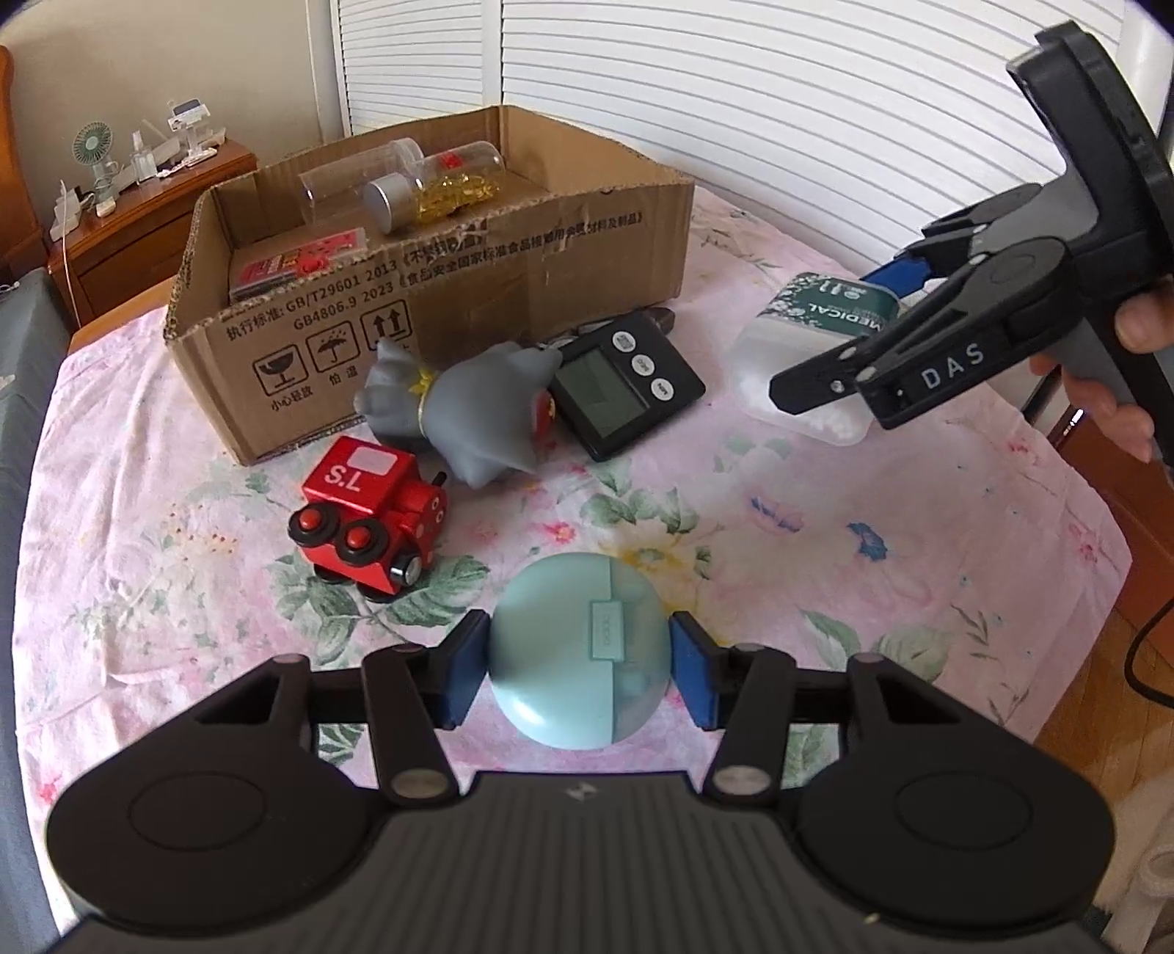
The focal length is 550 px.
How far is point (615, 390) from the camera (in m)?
0.232
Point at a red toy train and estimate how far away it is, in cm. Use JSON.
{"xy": [367, 514], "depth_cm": 17.4}
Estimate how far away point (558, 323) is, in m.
0.259
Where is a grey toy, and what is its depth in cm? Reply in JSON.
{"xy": [470, 412], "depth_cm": 19.0}
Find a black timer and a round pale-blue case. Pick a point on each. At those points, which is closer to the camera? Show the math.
Black timer: at (624, 382), depth ≈ 23.4 cm
Round pale-blue case: at (580, 646), depth ≈ 13.4 cm
Depths: 13.4 < 23.4
Answer: round pale-blue case
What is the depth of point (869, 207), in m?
0.410
